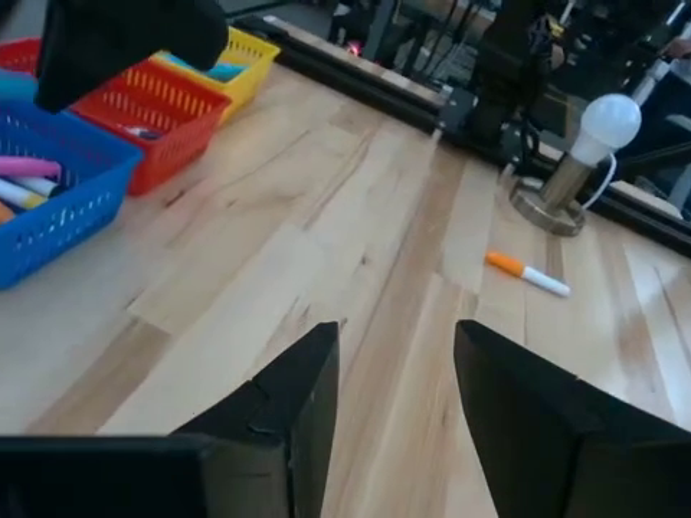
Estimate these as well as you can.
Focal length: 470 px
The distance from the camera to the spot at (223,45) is 20.1 cm.
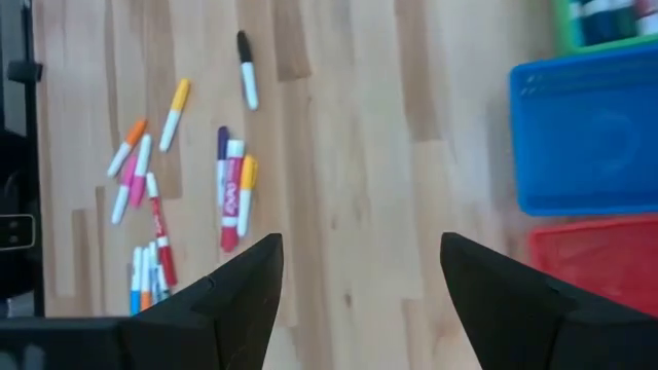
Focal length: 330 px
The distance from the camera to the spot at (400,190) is 32.5 cm.
